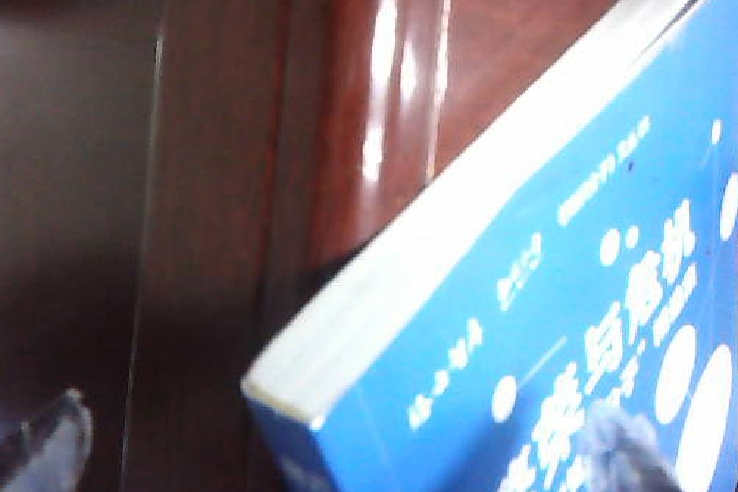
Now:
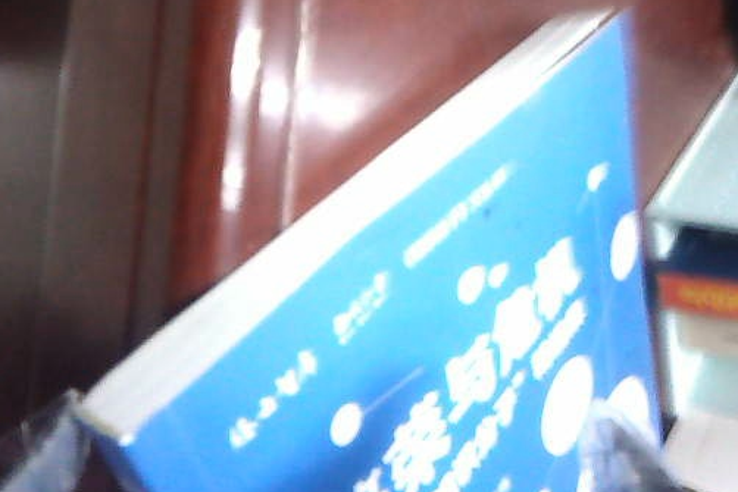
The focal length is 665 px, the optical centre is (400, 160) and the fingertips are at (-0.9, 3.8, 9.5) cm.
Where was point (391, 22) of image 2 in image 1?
out of view
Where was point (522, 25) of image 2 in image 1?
out of view
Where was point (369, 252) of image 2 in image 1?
[530, 208]
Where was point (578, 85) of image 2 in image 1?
[706, 36]
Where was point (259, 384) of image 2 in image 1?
[435, 356]
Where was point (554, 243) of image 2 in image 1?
[680, 203]
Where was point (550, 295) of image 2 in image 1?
[672, 259]
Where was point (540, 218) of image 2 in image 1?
[669, 176]
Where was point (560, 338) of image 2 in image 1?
[677, 304]
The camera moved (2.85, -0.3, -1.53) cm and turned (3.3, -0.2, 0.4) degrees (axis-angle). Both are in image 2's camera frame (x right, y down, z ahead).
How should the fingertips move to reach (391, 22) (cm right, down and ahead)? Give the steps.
Match in image 1: out of view, so can't triangulate
Depth by eye ≈ 15.5 cm
Right of the camera = (x - centre x) × depth / focal length = (391 - 400) × 15.5 / 665 = -0.2 cm
Down from the camera = (y - centre y) × depth / focal length = (22 - 160) × 15.5 / 665 = -3.2 cm
Offset = (right, down, depth) - fingertips = (-0.2, -3.2, 15.5) - (-0.9, 3.8, 9.5) = (0.7, -7.0, 6.0) cm
Between the fingers? no
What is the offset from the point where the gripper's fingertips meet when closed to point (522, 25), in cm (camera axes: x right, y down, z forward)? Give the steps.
Match in image 1: out of view, so can't triangulate
Depth by eye ≈ 20.2 cm
Right of the camera = (x - centre x) × depth / focal length = (522 - 400) × 20.2 / 665 = 3.7 cm
Down from the camera = (y - centre y) × depth / focal length = (25 - 160) × 20.2 / 665 = -4.1 cm
Offset = (right, down, depth) - fingertips = (3.7, -4.1, 20.2) - (-0.9, 3.8, 9.5) = (4.6, -7.9, 10.7) cm
Between the fingers? no
